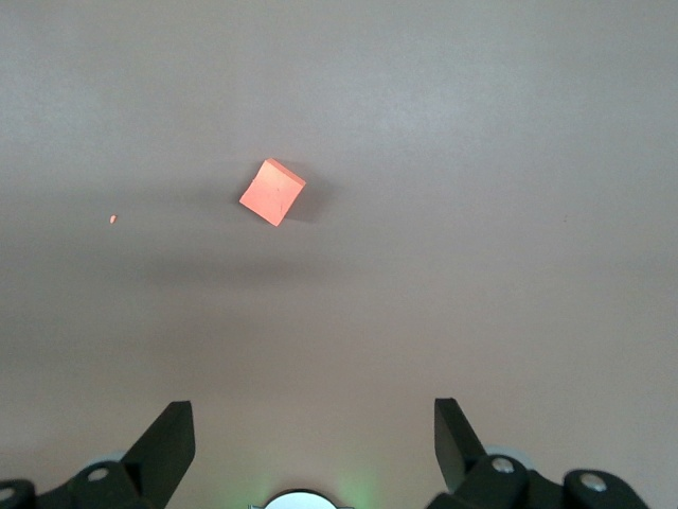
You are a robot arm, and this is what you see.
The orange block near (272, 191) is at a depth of 52.5 centimeters.
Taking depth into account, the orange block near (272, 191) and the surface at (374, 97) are 18.7 centimeters apart.
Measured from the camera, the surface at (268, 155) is 56.8 centimeters away.
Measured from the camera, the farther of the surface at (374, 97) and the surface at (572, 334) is the surface at (572, 334).
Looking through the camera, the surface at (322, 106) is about 55.1 centimeters away.
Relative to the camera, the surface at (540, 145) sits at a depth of 56.4 centimeters.
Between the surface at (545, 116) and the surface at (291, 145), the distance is 34.8 centimeters.
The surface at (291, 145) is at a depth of 56.5 centimeters.
